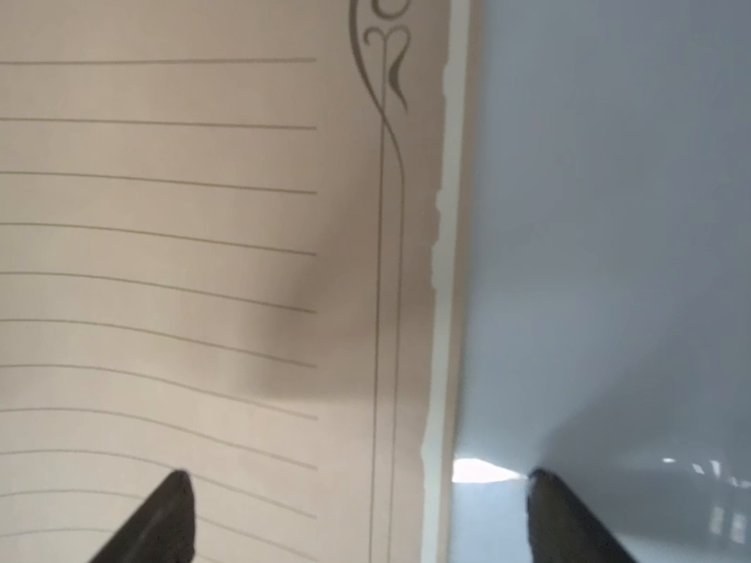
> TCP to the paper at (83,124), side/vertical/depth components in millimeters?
left: 62 millimeters, then up: 58 millimeters, then forward: 40 millimeters
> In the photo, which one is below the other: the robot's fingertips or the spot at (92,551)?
the spot at (92,551)
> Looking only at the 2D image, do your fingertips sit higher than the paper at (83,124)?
no
